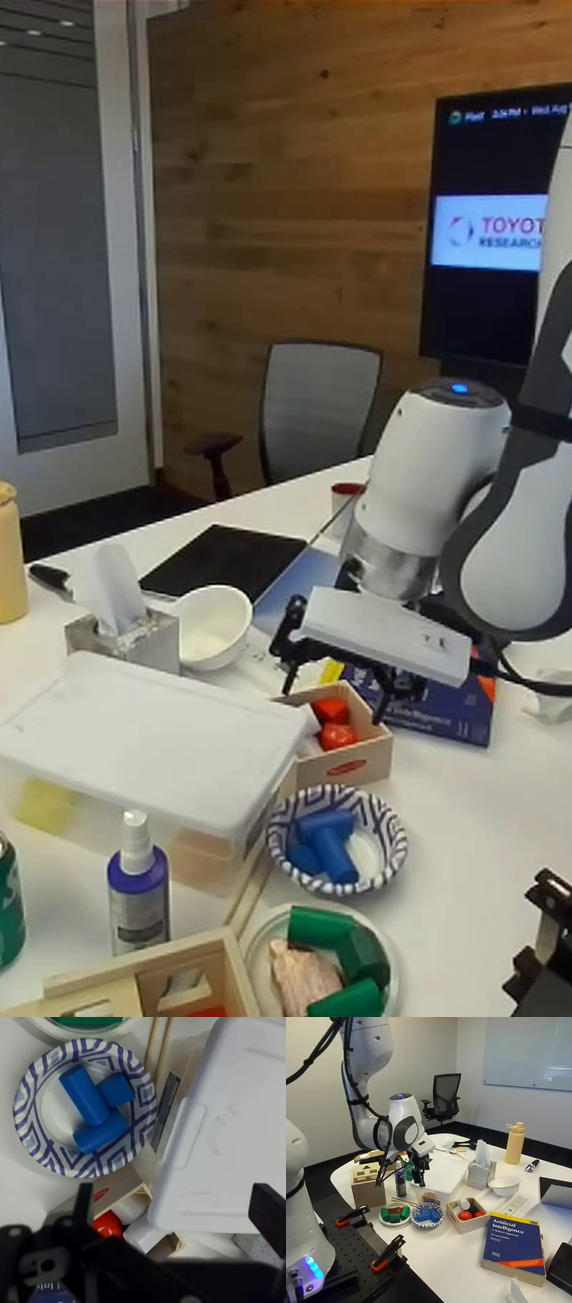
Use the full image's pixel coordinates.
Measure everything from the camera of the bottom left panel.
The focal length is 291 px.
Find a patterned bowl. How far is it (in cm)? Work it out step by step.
Pixel: (25, 1106)
Edge pixels: (21, 1143), (150, 1074)
Apparent size = sqrt((150 - 21)^2 + (1143 - 1074)^2) = 146 px
Real size ≈ 14.7 cm
Distance = focal length * real size / apparent size = 291 * 14.7 / 146 = 29.3 cm
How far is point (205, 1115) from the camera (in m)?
0.239
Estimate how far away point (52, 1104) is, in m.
0.315
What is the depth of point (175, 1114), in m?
0.249
